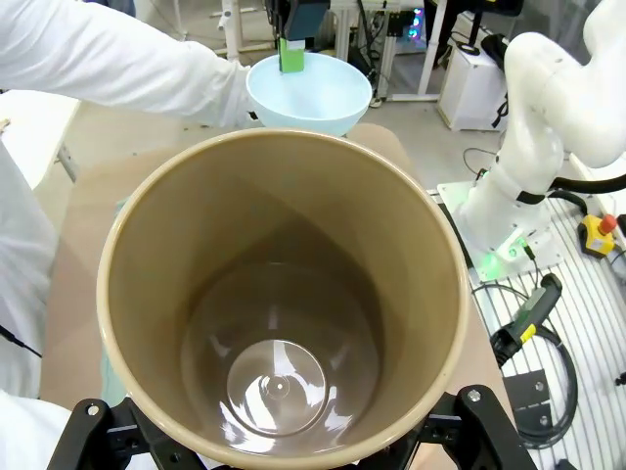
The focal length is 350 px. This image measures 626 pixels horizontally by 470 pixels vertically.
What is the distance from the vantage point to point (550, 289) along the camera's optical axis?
1.795ft

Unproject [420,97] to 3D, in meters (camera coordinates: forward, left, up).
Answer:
(2.158, -0.764, 0.968)

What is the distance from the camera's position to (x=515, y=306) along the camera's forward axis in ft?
1.915

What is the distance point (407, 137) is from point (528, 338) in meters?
1.666

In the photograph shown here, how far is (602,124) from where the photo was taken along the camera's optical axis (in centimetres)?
30.2

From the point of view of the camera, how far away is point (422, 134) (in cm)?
198.8

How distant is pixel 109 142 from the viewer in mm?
1918

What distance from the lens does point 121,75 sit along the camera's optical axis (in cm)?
34.1

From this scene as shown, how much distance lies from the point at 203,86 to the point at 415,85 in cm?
226.4

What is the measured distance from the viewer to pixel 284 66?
0.323 meters

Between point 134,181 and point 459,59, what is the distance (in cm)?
187.2

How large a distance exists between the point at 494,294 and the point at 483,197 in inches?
7.17

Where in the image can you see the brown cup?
(283, 304)

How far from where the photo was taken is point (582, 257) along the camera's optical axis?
0.644m

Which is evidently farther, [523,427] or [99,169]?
[99,169]

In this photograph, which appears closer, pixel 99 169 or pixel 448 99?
pixel 99 169

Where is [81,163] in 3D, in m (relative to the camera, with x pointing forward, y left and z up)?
(1.824, 1.361, 0.482)

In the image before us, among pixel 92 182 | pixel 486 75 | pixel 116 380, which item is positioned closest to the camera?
pixel 116 380
